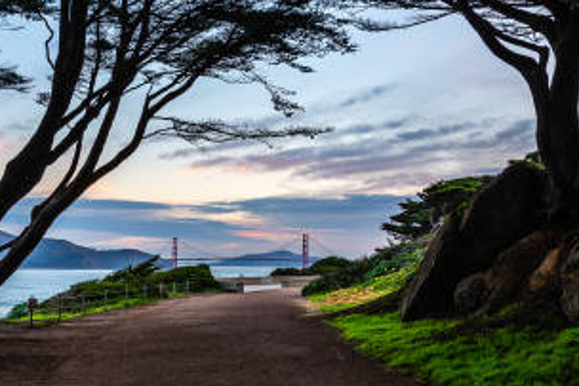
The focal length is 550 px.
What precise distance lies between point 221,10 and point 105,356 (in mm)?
7882

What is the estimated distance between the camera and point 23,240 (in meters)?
11.4

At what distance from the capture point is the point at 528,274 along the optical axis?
9062 mm

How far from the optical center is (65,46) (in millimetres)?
11672

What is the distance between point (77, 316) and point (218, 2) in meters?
9.90

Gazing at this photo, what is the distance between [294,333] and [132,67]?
6.98 m

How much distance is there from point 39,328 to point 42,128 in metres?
4.67

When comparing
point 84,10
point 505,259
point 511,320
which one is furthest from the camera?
point 84,10

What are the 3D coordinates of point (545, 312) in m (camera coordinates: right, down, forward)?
(3.45, 1.65, 7.66)

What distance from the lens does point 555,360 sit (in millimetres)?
6153

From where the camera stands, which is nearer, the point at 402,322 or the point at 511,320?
the point at 511,320

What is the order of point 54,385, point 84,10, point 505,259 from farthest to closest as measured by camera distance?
point 84,10 → point 505,259 → point 54,385

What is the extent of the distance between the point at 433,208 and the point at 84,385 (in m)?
23.6

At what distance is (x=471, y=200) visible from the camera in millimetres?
10901

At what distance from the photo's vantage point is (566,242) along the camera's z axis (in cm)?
883

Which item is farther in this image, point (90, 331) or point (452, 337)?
point (90, 331)

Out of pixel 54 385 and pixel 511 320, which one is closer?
pixel 54 385

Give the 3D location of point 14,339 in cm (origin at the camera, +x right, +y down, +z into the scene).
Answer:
(-535, 285, 1011)

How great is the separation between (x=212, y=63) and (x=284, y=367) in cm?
801

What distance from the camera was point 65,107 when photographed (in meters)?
11.7

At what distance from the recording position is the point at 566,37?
955cm

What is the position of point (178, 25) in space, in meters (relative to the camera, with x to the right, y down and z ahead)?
(-2.59, -3.80, 12.72)

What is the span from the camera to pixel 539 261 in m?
9.10
